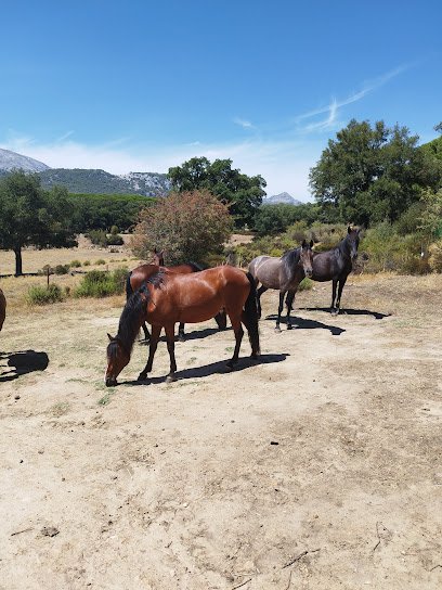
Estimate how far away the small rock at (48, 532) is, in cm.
371.3
